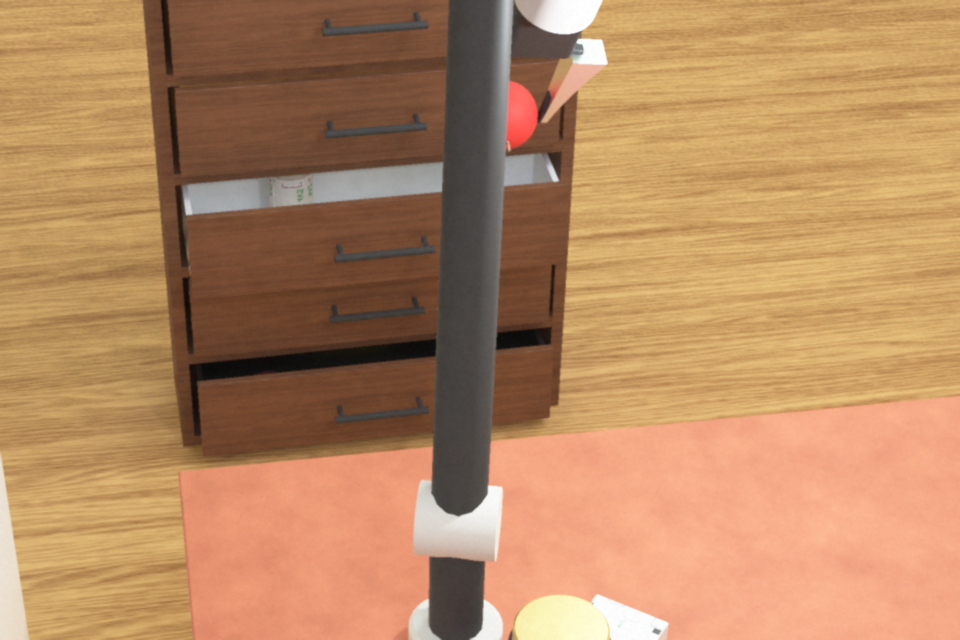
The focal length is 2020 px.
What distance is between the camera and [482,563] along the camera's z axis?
171.4 cm

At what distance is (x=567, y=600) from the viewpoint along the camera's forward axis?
5.463 feet

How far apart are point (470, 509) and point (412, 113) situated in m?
1.193

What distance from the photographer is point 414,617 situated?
177.5 cm

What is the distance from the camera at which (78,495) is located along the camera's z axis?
2963mm

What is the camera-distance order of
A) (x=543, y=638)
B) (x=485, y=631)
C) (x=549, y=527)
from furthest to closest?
(x=549, y=527), (x=485, y=631), (x=543, y=638)

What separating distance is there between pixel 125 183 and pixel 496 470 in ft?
5.948

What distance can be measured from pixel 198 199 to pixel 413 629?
127.0 cm

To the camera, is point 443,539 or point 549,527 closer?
point 443,539

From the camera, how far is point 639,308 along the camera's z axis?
3368 mm

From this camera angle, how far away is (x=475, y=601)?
1.731 meters

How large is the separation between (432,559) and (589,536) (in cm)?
25.0

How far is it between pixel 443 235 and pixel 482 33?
0.172 m

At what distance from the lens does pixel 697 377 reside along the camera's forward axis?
3.223 meters

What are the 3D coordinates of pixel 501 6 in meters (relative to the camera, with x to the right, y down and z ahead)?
(0.016, -0.228, 1.471)

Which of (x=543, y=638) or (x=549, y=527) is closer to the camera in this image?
(x=543, y=638)

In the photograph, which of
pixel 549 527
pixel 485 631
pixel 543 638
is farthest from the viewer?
pixel 549 527

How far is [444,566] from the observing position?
1702 millimetres

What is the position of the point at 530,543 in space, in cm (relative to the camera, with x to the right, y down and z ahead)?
(4.8, 21.1, 190.6)

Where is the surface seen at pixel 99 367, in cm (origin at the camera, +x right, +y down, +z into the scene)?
(-60.3, 7.5, 320.5)

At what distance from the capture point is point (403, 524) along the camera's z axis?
75.69 inches

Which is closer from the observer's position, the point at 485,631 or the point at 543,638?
the point at 543,638

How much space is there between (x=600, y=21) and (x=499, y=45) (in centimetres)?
272.2
